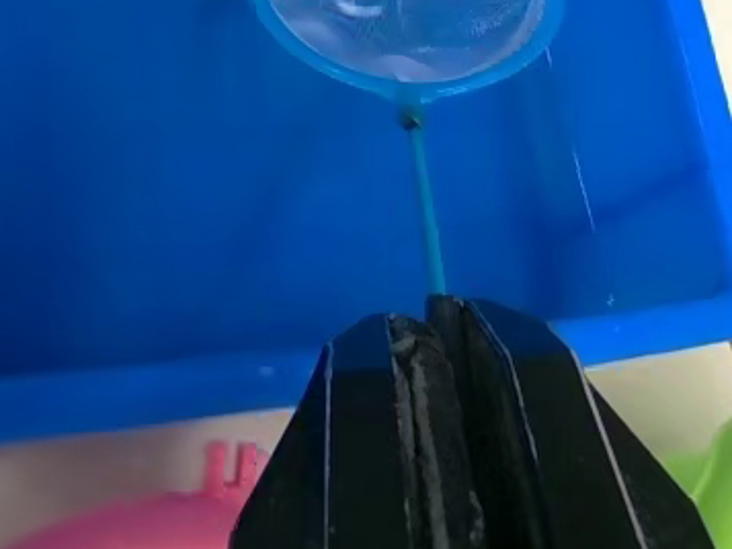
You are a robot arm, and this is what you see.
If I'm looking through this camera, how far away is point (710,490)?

6.5in

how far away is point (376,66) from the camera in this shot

7.1in

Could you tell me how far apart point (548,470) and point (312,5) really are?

5.9in

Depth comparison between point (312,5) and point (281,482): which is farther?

Point (312,5)

